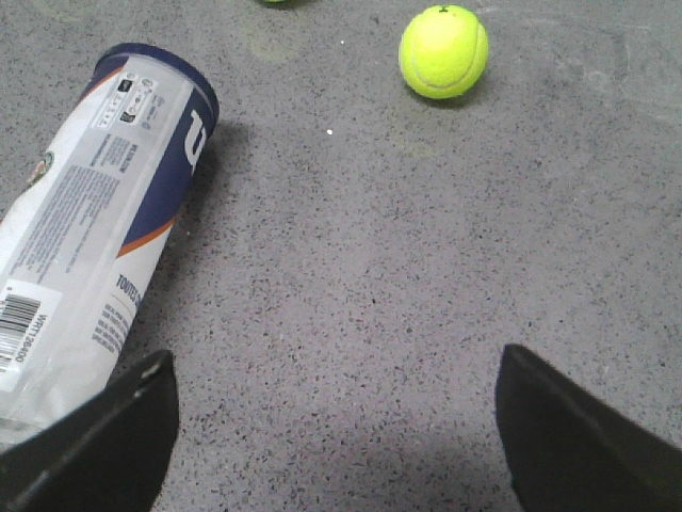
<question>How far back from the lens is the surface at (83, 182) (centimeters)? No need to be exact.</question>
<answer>Approximately 26 centimeters.</answer>
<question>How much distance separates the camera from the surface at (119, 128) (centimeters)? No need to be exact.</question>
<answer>Approximately 28 centimeters.</answer>
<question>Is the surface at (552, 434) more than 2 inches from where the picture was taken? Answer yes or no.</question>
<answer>Yes.</answer>
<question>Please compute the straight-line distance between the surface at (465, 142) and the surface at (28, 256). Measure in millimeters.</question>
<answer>Approximately 295 millimeters.</answer>
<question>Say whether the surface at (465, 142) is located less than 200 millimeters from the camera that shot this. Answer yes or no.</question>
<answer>No.</answer>
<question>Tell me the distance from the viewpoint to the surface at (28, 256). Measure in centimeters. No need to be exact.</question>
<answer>Approximately 23 centimeters.</answer>
